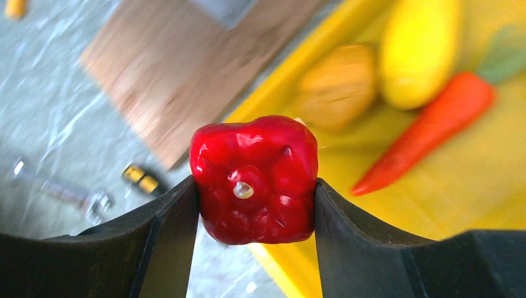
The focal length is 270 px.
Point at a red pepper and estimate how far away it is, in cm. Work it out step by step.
Pixel: (254, 158)
Edges: (252, 121), (256, 241)
Span in pixels = sqrt((256 - 252)^2 + (241 - 121)^2) = 120 px
True span ≈ 6.0 cm
Distance from the camera = focal length * true span / span in pixels = 270 * 6.0 / 120 = 13.5 cm
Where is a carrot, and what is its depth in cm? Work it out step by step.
Pixel: (464, 99)
Edges: (425, 106), (454, 135)
Span in pixels = sqrt((454 - 425)^2 + (135 - 106)^2) = 41 px
True span ≈ 3.3 cm
Distance from the camera = focal length * true span / span in pixels = 270 * 3.3 / 41 = 21.7 cm
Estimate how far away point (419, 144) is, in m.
0.228
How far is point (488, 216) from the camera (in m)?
0.238
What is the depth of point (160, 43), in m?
0.339
